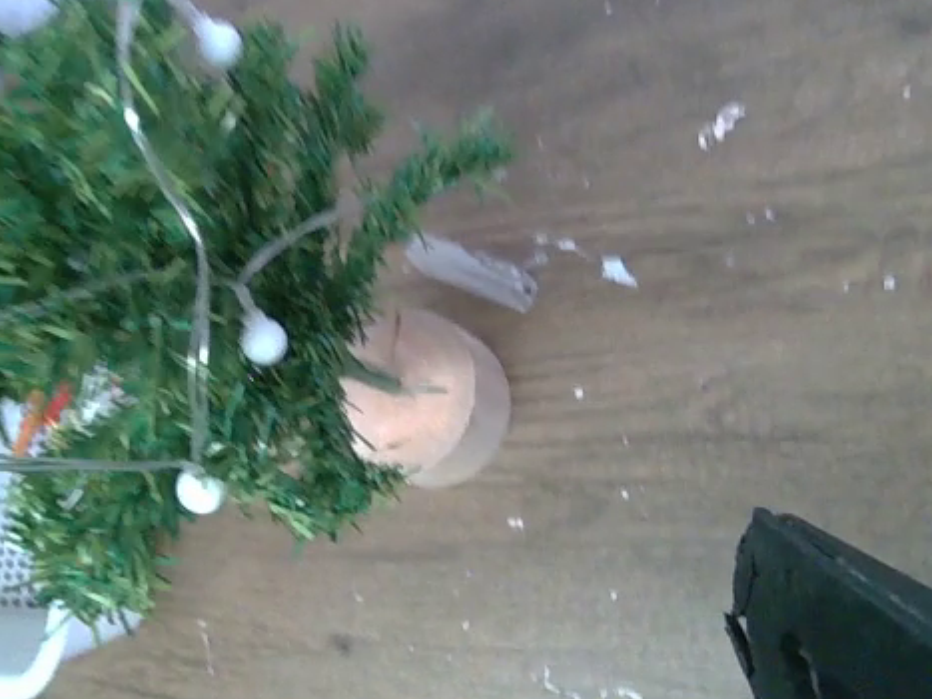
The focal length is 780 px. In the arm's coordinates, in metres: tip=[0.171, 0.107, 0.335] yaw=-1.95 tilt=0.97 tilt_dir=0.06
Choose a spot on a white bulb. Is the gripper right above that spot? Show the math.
White bulb: at (264, 342)
Going straight down, the gripper lands at: (754, 603)
Gap right in the picture ≈ -0.110 m
Gap up in the picture ≈ 0.079 m
Picture right, in the arm's axes = (cos(yaw), sin(yaw)) = (cos(-1.95), sin(-1.95)) = (-0.370, -0.929)
Picture up, in the arm's axes = (-sin(yaw), cos(yaw)) = (0.929, -0.370)
Move = gap right × picture right + gap up × picture up = -0.110 × (-0.370, -0.929) + 0.079 × (0.929, -0.370) = (0.114, 0.073) m
Goal = tip + move = (0.171, 0.107) + (0.114, 0.073) = (0.285, 0.180) m
Distance to move = √(0.114² + 0.073²) = 0.135 m
Lined up (within 0.02 m)? 0.135 ≥ 0.02, so no
